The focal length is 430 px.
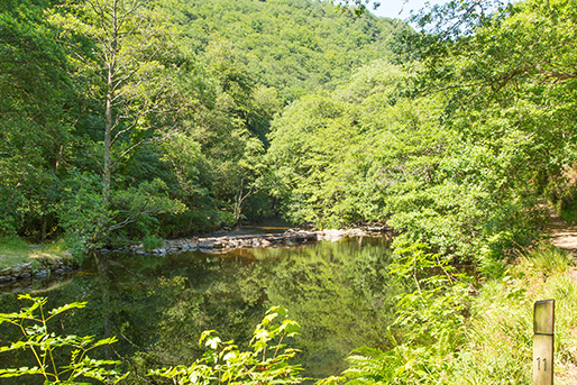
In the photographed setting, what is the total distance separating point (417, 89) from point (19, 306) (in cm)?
917

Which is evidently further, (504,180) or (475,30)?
(504,180)

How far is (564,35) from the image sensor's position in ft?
30.8

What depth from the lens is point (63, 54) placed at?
1558 centimetres

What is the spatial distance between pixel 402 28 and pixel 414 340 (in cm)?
602

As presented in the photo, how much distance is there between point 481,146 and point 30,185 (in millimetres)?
14830

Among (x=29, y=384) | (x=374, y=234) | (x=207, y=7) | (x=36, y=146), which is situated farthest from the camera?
(x=207, y=7)

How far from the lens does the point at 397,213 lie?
11884 mm

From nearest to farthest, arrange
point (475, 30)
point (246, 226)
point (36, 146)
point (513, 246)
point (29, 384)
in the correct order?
point (29, 384) → point (475, 30) → point (513, 246) → point (36, 146) → point (246, 226)

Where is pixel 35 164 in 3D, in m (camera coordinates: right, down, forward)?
(-10.15, -1.11, 16.53)

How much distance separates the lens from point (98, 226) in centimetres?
1535

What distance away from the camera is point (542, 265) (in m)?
7.20

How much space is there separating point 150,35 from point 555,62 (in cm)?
1384

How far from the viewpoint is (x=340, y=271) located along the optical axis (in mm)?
15397

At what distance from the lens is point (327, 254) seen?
20.5 metres

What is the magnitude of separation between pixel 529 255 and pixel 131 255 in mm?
14950

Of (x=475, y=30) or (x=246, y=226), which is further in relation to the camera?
(x=246, y=226)

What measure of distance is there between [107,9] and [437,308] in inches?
700

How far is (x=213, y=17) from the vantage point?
271 feet

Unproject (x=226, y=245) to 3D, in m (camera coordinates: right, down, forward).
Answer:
(-3.32, 2.81, 22.13)

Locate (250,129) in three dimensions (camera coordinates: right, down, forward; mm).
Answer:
(-4130, -6349, 45832)

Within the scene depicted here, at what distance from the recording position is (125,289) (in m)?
11.0

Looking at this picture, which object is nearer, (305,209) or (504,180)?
(504,180)
